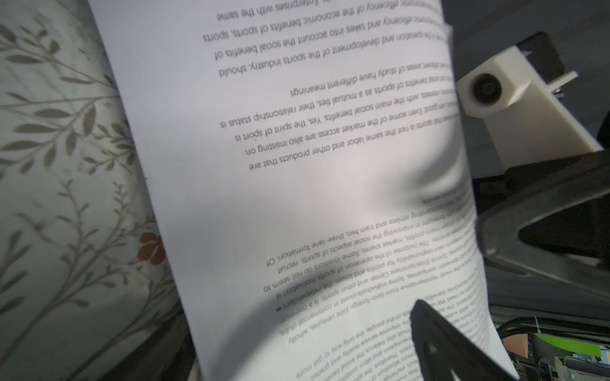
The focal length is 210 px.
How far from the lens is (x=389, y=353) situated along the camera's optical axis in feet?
0.44

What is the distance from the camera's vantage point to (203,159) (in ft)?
0.30

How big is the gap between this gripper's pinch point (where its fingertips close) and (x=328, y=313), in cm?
3.4

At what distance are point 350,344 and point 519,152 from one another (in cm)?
16.9

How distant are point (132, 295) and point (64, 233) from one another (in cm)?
3.1

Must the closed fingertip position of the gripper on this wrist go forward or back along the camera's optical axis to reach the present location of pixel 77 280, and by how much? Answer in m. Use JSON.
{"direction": "back", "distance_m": 0.020}

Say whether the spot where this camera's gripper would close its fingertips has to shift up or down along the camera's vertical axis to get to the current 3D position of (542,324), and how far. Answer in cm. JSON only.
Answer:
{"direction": "down", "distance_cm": 23.6}

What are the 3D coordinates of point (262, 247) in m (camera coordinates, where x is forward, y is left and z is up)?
(0.100, 0.020, -0.025)

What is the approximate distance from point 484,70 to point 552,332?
2.190 feet

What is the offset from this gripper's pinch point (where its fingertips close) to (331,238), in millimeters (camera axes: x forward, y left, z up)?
(9, -13, 29)

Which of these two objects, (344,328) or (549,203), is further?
(344,328)

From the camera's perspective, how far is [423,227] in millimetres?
118

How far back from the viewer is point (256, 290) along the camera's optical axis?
10.4cm

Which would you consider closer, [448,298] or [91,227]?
[91,227]

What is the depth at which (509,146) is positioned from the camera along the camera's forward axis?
156 mm

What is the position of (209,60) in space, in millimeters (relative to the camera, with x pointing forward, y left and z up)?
(87, 39, 50)

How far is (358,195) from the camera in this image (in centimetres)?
10.5

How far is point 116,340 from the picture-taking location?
7.8 centimetres

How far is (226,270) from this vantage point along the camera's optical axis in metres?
0.10

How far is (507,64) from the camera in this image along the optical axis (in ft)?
0.43

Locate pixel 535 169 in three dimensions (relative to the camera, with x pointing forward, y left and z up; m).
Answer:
(0.133, -0.143, 0.012)

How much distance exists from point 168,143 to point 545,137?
8.47 inches

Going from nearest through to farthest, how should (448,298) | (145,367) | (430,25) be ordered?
(145,367) < (430,25) < (448,298)

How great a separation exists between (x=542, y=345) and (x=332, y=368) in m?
0.77

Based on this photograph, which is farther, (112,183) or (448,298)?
(448,298)

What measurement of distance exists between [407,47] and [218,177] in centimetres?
10.5

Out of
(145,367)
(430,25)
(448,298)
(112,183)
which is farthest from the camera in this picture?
(448,298)
